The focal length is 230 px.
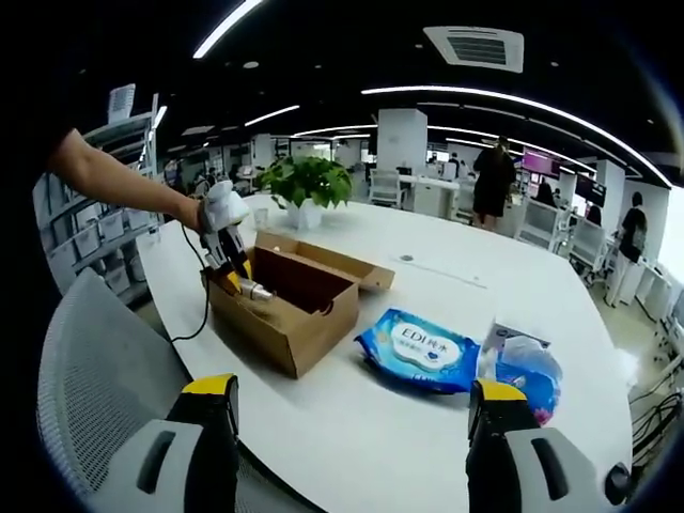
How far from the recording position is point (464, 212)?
2.89 metres

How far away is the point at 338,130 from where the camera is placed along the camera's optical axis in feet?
16.70

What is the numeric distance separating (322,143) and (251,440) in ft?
20.64

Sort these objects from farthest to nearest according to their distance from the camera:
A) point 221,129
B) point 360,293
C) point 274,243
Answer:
point 221,129, point 274,243, point 360,293

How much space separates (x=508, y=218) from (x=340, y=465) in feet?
10.36

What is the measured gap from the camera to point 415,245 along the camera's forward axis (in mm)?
754

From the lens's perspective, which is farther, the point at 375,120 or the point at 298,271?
the point at 375,120

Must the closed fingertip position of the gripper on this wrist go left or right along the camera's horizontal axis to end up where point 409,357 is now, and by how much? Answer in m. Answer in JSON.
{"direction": "right", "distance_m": 0.069}

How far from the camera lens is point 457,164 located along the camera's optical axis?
16.171 ft

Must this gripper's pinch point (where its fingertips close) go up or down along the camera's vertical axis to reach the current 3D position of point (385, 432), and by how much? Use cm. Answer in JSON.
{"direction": "down", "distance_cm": 13.7}

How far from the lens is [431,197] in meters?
3.04

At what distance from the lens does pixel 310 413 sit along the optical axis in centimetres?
24.9

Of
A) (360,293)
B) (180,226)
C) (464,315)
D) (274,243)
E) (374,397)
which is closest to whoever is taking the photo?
(374,397)

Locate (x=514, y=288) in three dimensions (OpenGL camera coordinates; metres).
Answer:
(0.454, -0.037, -0.515)

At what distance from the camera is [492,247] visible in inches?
30.46

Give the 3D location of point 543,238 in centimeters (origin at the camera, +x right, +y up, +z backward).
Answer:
(205.3, 38.5, -176.6)

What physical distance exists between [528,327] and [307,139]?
6.27 meters

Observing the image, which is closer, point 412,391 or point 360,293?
point 412,391

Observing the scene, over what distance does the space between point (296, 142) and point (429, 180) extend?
3918 millimetres

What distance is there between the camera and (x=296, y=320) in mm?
410

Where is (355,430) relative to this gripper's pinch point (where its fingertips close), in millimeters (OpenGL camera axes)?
(-7, -134, -102)

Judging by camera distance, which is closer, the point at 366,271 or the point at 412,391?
the point at 412,391

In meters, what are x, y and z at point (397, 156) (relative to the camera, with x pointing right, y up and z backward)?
(1.131, 2.959, -5.050)

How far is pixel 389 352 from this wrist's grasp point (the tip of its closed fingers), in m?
0.19

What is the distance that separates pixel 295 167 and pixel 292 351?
2.181 feet

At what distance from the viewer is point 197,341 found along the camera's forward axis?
0.34m

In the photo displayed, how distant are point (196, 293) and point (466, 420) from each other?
615mm
